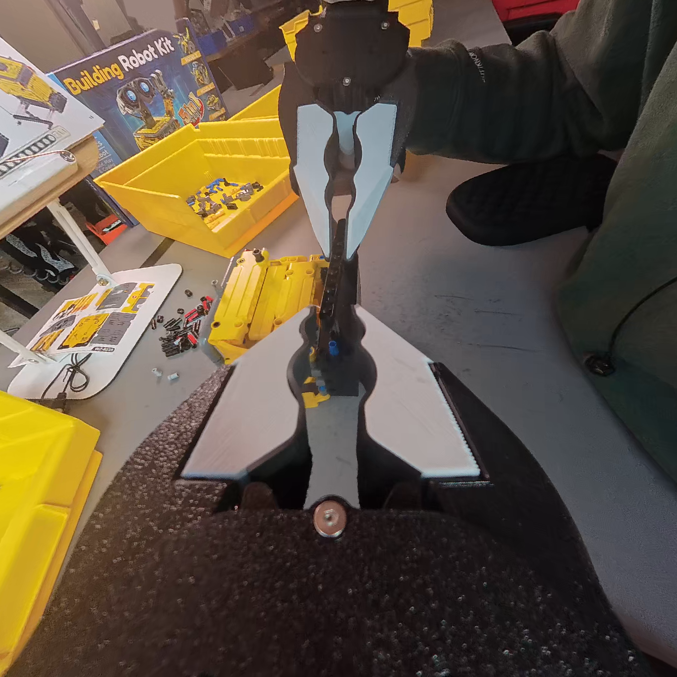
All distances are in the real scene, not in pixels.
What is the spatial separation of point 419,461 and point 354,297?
0.148 meters

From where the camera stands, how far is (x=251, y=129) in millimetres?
467

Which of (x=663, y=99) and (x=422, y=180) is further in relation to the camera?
(x=422, y=180)

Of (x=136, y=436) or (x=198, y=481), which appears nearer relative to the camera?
(x=198, y=481)

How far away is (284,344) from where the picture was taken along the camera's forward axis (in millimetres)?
106

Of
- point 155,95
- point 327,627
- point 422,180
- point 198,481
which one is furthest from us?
point 155,95

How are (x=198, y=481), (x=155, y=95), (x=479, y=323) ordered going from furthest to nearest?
1. (x=155, y=95)
2. (x=479, y=323)
3. (x=198, y=481)

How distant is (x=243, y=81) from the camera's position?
855mm

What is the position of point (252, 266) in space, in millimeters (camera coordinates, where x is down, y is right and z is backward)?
(-57, -68, -224)

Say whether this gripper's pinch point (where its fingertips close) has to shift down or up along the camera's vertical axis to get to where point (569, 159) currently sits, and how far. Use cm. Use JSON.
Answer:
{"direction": "up", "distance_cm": 18.5}

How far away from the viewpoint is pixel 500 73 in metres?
0.250

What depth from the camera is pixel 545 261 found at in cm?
27.5

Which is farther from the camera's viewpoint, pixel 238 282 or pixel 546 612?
pixel 238 282

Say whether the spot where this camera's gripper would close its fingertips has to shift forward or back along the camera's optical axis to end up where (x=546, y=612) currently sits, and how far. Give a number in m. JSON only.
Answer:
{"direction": "back", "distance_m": 0.111}

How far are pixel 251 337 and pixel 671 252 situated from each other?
24.9cm

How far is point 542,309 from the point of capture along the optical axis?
246 millimetres

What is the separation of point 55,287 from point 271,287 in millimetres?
1956

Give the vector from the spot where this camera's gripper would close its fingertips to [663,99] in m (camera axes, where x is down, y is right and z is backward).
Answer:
(-0.120, 0.182, -0.007)

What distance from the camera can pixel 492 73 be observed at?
249 mm

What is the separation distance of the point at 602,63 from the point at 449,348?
26.5 cm

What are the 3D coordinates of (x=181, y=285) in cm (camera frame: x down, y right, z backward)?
(-7.6, -22.5, -40.8)

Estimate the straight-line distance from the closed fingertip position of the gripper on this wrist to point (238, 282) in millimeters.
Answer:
102

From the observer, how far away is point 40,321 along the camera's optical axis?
0.448 m

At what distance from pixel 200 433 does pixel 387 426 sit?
0.048 m

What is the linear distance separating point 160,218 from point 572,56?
0.518 meters

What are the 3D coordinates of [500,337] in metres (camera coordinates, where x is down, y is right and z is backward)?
(0.000, 0.137, -0.240)

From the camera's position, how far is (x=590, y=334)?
0.204 m
